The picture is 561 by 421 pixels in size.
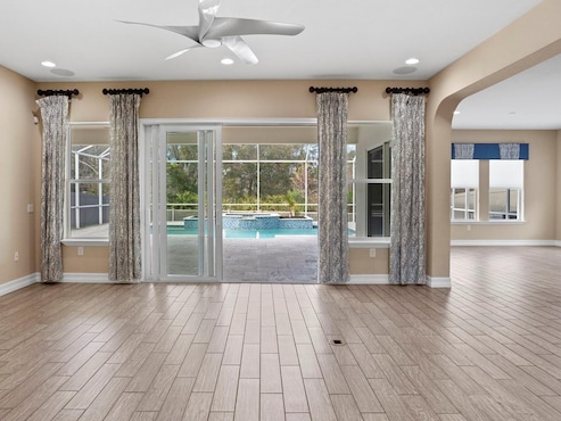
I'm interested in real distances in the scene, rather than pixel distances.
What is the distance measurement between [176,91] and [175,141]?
0.72m

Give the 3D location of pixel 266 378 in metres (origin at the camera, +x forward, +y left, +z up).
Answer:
(2.53, 0.10, -1.18)

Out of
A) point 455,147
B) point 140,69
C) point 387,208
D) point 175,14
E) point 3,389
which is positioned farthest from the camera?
point 455,147

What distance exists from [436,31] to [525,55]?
822 mm

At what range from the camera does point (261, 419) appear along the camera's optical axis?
208cm

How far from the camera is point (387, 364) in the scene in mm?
2795

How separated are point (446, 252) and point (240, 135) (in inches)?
269

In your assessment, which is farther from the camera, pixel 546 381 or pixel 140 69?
pixel 140 69

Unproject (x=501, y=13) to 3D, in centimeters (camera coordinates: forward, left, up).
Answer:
(327, -198, 179)

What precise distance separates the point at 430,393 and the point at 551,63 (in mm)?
4291

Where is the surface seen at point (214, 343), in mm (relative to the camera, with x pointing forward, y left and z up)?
(3096, 586, -1155)

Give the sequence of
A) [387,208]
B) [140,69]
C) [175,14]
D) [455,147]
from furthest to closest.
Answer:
[455,147], [387,208], [140,69], [175,14]

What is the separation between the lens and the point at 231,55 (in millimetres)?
4080

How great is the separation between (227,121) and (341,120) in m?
1.64

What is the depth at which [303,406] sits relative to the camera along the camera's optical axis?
2.21 meters

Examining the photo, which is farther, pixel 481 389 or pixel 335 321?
pixel 335 321

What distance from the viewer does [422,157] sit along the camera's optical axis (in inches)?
202

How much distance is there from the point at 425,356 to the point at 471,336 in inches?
29.7

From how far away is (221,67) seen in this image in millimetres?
4478

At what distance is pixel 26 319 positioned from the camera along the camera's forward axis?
11.6 ft

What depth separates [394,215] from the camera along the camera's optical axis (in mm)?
5200

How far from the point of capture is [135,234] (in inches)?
194

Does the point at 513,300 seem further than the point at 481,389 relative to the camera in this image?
Yes
